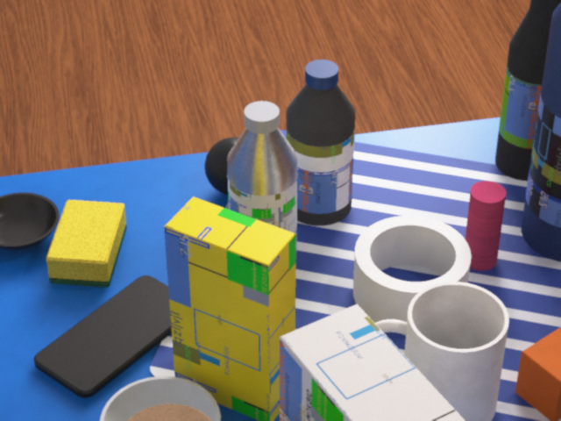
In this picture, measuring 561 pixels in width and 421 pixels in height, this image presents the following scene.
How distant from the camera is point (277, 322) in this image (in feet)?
3.44

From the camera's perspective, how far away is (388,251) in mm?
1243

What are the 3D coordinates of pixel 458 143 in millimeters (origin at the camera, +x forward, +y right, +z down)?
(1406, 184, -69)

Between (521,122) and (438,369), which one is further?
(521,122)

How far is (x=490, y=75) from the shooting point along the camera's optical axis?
3.04 meters

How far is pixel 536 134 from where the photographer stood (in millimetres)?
1220

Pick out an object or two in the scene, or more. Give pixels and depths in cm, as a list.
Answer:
- bottle (323, 146): 124.1 cm

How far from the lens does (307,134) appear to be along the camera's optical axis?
123.6 centimetres

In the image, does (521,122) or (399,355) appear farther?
(521,122)

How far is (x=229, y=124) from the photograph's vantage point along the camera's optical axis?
9.514 ft

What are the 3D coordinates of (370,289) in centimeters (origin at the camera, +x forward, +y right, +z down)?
(118.2, 7.8, 6.9)

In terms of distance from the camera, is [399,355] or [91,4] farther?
[91,4]

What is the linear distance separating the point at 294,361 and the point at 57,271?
1.303 ft

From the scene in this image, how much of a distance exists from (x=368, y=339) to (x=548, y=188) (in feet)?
1.26

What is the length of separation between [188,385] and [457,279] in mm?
250

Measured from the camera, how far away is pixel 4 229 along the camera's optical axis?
4.248 feet

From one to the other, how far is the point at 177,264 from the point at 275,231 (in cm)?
8.3

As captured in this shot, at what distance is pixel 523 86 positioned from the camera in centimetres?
128.9
